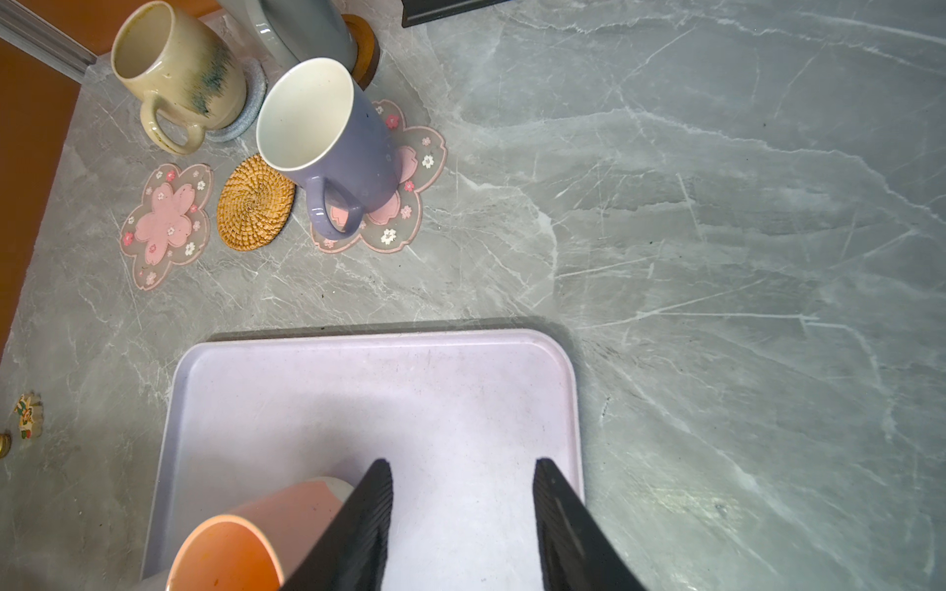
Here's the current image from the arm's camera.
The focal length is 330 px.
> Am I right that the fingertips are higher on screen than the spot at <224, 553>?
yes
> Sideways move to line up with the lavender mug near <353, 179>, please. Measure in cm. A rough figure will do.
left 9
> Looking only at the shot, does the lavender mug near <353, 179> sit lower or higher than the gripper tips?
higher
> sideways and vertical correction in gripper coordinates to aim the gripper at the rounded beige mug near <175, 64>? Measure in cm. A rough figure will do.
left 28, up 13
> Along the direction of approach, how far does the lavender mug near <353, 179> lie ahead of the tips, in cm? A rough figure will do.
20
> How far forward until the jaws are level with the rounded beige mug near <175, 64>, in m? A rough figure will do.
0.31
